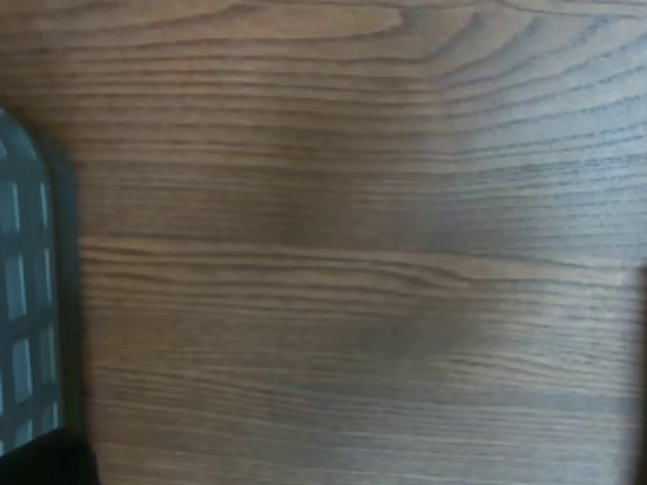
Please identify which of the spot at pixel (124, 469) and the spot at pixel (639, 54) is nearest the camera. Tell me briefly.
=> Closer: the spot at pixel (639, 54)
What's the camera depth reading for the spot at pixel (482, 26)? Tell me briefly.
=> I'd say 34.2 cm.
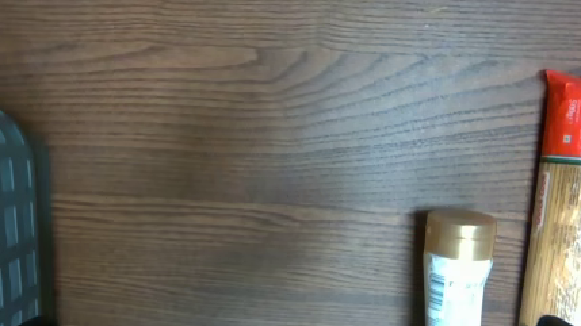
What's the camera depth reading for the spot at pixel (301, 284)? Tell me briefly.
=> I'd say 36.4 cm.
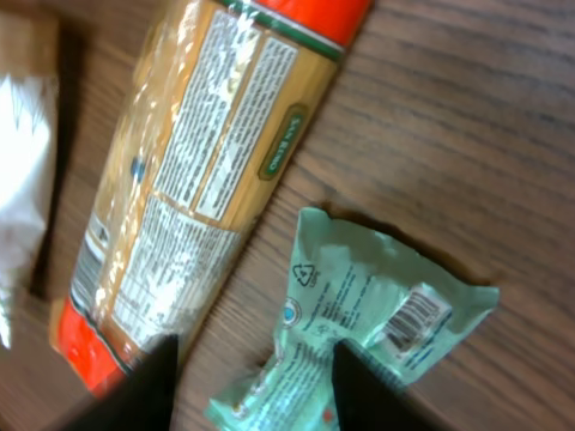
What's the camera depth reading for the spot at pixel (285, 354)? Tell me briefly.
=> I'd say 15.7 cm.
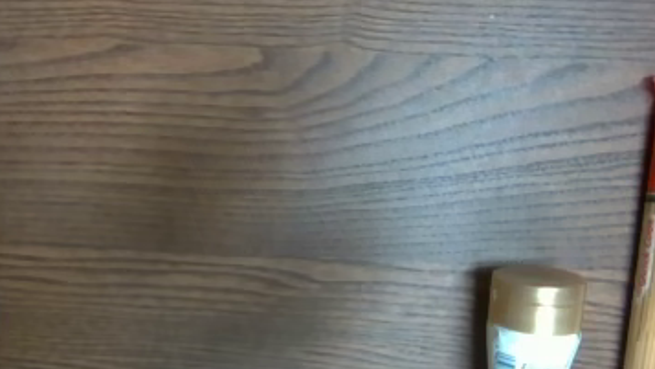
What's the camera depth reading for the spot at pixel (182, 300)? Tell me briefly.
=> I'd say 36.1 cm.
